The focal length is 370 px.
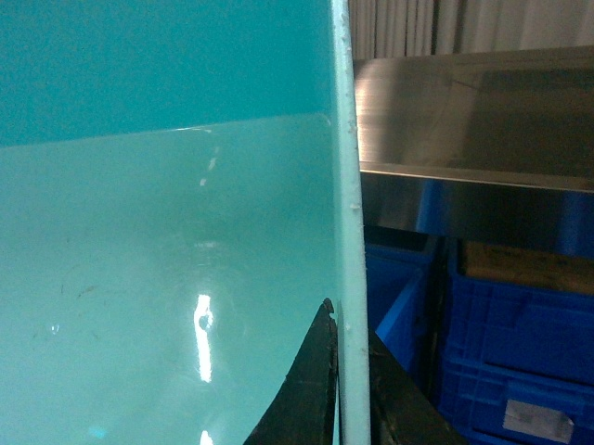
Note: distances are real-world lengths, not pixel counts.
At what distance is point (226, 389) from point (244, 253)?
0.195 ft

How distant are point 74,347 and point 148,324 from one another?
0.121ft

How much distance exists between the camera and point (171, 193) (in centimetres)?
18.6

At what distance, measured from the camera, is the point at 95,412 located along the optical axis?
16.1 cm

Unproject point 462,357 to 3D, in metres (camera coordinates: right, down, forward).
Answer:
(0.268, 0.216, 0.621)

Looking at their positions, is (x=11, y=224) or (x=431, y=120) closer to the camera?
(x=11, y=224)

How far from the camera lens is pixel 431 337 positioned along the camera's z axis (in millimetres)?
722

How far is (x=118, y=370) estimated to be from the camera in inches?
6.53

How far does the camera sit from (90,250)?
0.18 metres

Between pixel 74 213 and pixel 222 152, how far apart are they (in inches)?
3.29

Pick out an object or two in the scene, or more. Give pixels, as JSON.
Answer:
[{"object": "steel shelf", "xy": [473, 111]}]

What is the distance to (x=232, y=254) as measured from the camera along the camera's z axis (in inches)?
6.75

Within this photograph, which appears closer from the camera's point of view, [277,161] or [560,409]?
[277,161]

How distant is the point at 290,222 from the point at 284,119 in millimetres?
52

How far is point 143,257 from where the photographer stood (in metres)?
0.18

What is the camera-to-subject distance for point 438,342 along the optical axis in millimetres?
677

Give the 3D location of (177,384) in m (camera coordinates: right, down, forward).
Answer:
(-0.055, 0.068, 0.161)

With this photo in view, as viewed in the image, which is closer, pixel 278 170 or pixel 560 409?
pixel 278 170
